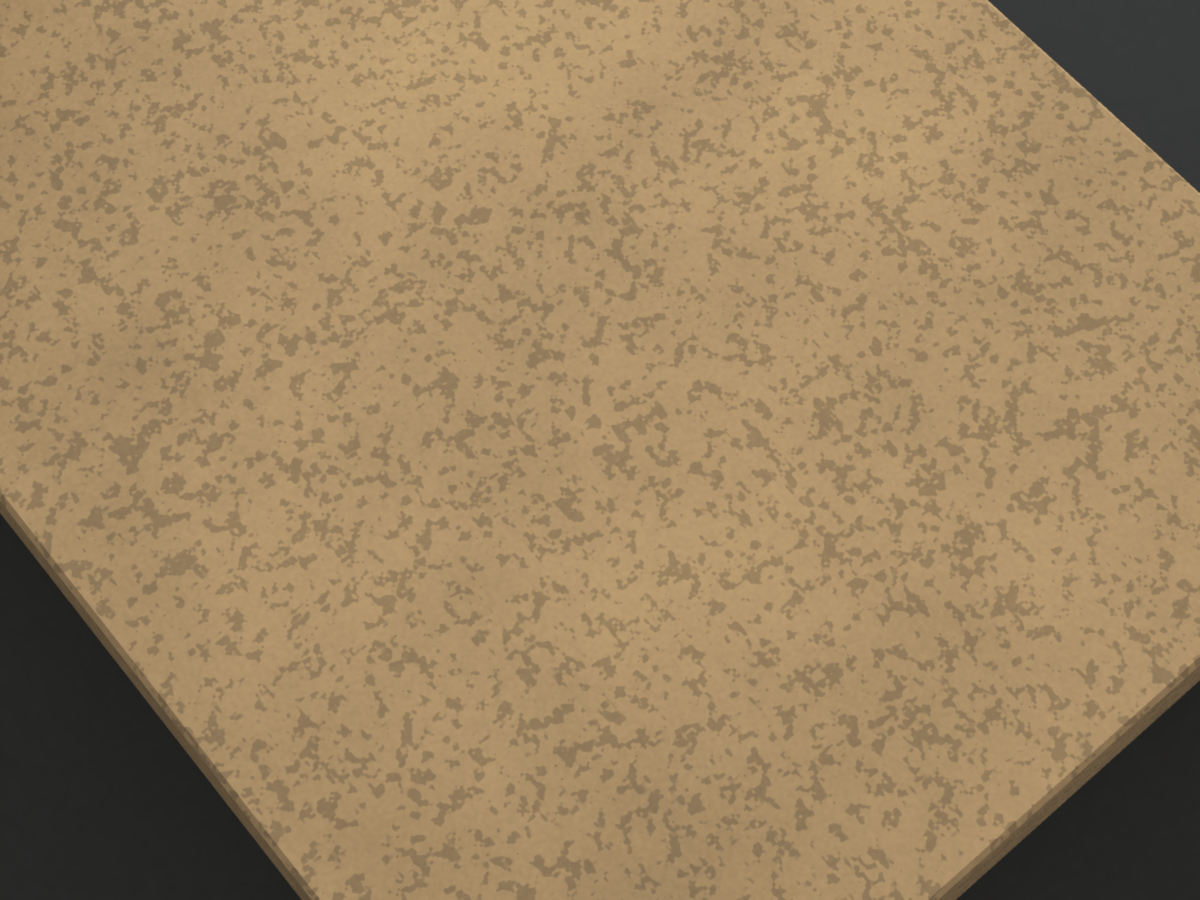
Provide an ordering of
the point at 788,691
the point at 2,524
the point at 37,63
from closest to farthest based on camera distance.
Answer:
the point at 788,691 → the point at 37,63 → the point at 2,524

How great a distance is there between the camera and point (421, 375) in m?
0.29

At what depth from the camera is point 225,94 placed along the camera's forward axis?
308mm

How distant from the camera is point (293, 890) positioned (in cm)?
31.2

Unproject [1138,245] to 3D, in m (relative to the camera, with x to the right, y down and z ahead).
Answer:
(0.079, -0.030, 0.299)

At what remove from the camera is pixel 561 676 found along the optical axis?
0.27 m

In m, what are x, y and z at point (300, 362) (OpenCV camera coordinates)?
(-0.043, -0.013, 0.290)

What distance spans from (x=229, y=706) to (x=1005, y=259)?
0.13 meters

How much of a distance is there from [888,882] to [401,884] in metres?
0.06

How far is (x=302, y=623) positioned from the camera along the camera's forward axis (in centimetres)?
27.4

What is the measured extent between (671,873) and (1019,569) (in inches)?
2.52

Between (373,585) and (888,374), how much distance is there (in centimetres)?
7.9

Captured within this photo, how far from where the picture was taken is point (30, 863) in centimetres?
31.3

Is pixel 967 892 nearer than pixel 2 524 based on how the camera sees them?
Yes

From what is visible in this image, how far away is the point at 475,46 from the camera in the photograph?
31.2 cm

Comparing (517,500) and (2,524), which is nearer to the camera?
(517,500)

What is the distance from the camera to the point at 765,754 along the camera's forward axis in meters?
0.27

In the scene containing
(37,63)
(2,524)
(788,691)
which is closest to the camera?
(788,691)

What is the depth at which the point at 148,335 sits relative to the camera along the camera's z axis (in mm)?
291

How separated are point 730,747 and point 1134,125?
0.16 metres

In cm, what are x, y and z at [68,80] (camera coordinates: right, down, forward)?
(-8.1, -5.6, 30.9)

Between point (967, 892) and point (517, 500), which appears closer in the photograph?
point (517, 500)

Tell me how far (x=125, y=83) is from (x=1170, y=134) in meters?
0.18
